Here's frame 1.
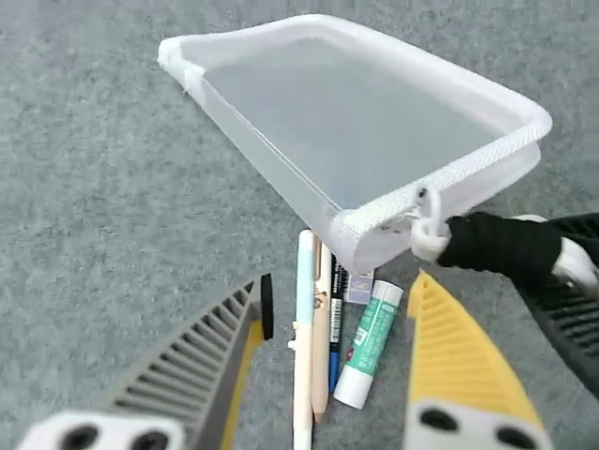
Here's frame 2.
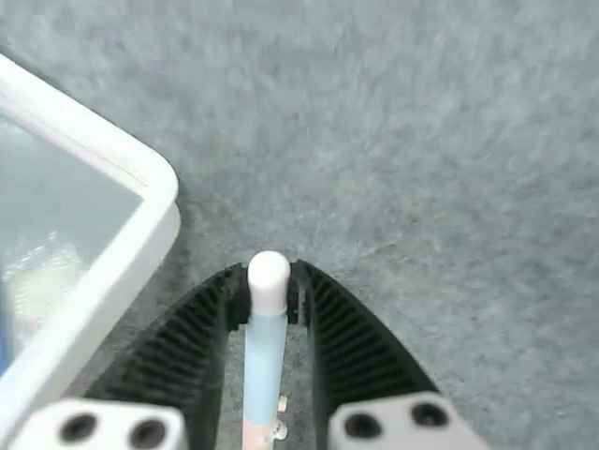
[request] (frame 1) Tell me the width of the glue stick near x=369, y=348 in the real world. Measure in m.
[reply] I'd estimate 0.02 metres.
